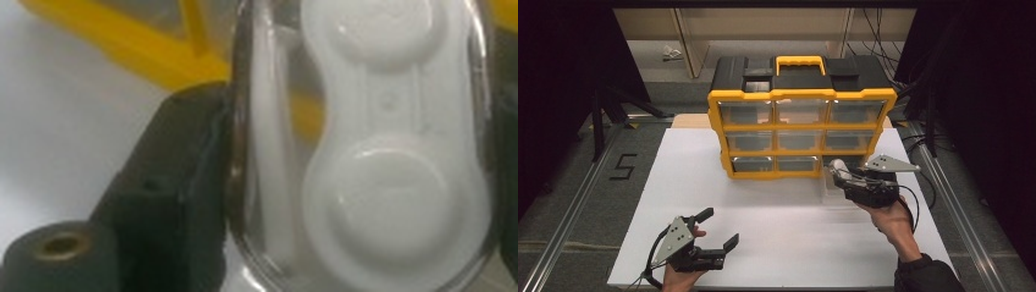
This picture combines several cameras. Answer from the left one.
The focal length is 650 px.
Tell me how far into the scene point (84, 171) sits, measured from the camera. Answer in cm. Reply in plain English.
From where the picture was taken, point (84, 171) is about 31.1 cm away.
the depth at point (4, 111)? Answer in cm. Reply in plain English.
Point (4, 111) lies at roughly 34.1 cm from the camera.
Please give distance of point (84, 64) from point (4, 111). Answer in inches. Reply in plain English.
Measured point to point, point (84, 64) and point (4, 111) are 1.9 in apart.
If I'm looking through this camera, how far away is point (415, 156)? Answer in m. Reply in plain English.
Measured from the camera, point (415, 156) is 0.078 m away.
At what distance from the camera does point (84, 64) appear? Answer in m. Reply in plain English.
Along the camera's viewing axis, point (84, 64) is 0.358 m out.
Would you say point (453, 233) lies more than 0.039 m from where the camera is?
Yes
